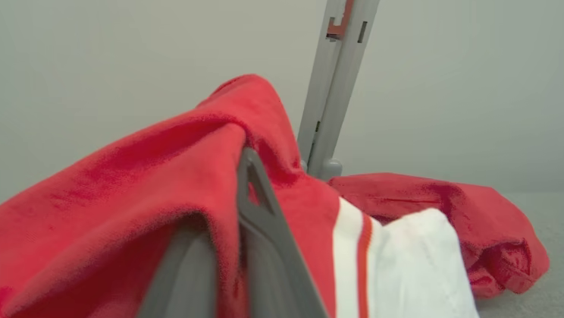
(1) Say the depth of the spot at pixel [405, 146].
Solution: Roughly 76.2 cm from the viewpoint.
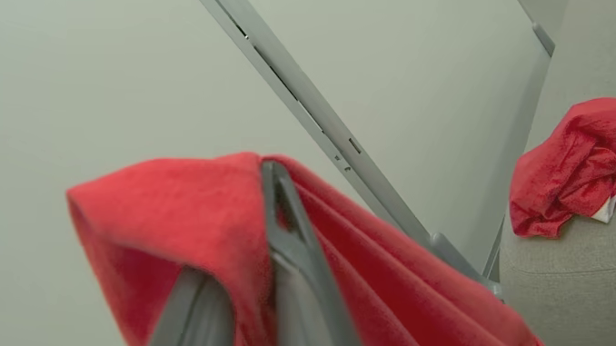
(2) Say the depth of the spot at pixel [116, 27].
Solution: Roughly 57.7 cm from the viewpoint.
